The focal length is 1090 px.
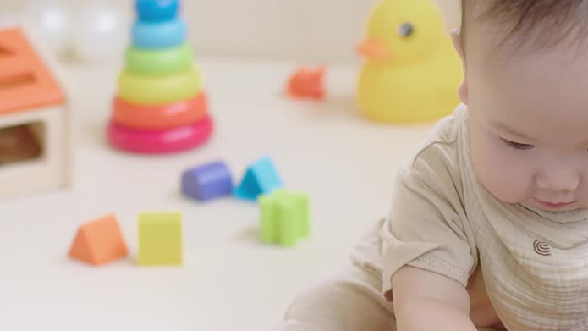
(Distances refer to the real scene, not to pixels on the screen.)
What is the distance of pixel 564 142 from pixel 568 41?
7cm

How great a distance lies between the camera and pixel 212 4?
2147 millimetres

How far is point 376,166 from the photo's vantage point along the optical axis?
5.30ft

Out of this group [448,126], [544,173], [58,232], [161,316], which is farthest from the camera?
[58,232]

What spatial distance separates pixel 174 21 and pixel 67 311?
0.61 metres

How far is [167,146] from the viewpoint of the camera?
165 centimetres

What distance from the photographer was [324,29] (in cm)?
213

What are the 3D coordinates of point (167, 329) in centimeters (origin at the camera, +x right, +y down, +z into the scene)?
(-13, 17, 114)

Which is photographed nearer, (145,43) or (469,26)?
(469,26)

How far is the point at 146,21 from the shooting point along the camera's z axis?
1.65 m

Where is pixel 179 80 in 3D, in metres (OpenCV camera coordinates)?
(-0.17, -0.13, 1.65)

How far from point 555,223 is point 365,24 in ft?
4.17

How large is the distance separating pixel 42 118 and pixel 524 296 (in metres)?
0.82

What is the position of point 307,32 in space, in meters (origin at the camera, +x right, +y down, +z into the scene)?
(0.03, -0.26, 2.14)

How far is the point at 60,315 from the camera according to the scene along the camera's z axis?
3.85 ft

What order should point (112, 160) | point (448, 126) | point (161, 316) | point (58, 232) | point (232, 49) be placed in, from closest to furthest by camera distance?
point (448, 126)
point (161, 316)
point (58, 232)
point (112, 160)
point (232, 49)

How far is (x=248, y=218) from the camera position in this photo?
143 centimetres

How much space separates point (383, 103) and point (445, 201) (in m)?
0.91

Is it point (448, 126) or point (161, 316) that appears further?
point (161, 316)

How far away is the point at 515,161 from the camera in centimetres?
78

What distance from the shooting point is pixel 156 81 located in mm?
1640

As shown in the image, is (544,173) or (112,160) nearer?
(544,173)

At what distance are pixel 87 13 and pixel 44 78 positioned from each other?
565mm
